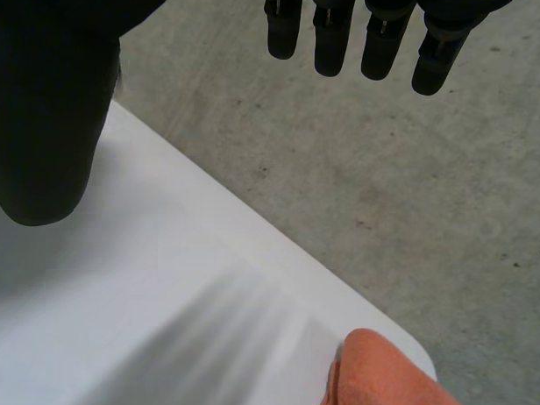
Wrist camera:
**Question:** Which of the two, the spot at (508, 287) or the spot at (128, 348), is further from the camera? Answer in a sentence.
**Answer:** Between the spot at (508, 287) and the spot at (128, 348), the greater distance from the camera belongs to the spot at (508, 287).

**Question:** Tell me how far into the scene the spot at (493, 45) sits, measured from the camera. Use cm. Answer in a sentence.
**Answer:** Along the camera's viewing axis, the spot at (493, 45) is 50.5 centimeters out.

**Question:** Which is nearer to us in this shot, the spot at (378, 301) or the spot at (195, 312)? Answer in a sentence.
**Answer:** Between the spot at (195, 312) and the spot at (378, 301), the nearer to the camera turns out to be the spot at (195, 312).

**Question:** Based on this photo, what's the distance between the spot at (493, 45) and the spot at (508, 287) (cm)? Answer in a sentence.
**Answer:** distance from the spot at (493, 45) to the spot at (508, 287) is roughly 38.1 centimeters

**Question:** what is distance of the spot at (145, 95) to the camera
Use cm. Answer in a sentence.
**Answer:** Measured from the camera, the spot at (145, 95) is 69.5 centimeters away.

**Question:** Looking at this photo, what's the depth of the spot at (366, 187) (cm)? Answer in a sentence.
**Answer:** Seen from the camera, the spot at (366, 187) lies at a depth of 60.0 centimeters.

